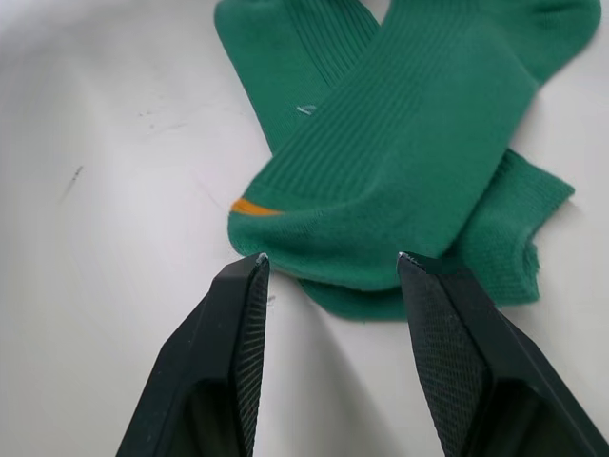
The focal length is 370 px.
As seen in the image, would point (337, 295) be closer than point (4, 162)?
Yes

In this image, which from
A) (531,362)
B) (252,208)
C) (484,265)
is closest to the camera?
(531,362)

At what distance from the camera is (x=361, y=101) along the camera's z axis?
0.161 m

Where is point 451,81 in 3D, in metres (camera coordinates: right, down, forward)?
(0.063, -0.063, 0.157)

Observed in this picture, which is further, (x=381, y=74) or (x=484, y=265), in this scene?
(x=381, y=74)

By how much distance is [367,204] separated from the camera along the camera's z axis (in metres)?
0.122

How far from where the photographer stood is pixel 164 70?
0.631ft

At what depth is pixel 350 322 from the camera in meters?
0.119

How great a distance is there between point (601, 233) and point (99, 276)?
177 millimetres

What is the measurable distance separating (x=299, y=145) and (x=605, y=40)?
145 millimetres

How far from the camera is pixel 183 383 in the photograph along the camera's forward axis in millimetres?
58

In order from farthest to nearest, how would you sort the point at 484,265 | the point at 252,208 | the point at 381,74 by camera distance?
the point at 381,74
the point at 252,208
the point at 484,265

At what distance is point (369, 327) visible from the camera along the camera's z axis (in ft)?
0.386

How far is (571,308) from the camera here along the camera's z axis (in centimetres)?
11.2

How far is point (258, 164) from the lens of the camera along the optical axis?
0.155m

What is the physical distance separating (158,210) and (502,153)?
0.441ft

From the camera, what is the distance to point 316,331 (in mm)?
119

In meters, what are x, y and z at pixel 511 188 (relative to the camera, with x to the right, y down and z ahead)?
(0.074, -0.014, 0.131)

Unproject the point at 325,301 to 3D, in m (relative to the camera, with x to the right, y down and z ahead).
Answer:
(0.007, 0.024, 0.123)

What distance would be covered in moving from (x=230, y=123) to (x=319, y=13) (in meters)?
0.075

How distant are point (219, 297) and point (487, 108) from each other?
132mm

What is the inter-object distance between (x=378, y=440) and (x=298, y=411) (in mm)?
24

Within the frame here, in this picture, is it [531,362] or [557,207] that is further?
[557,207]
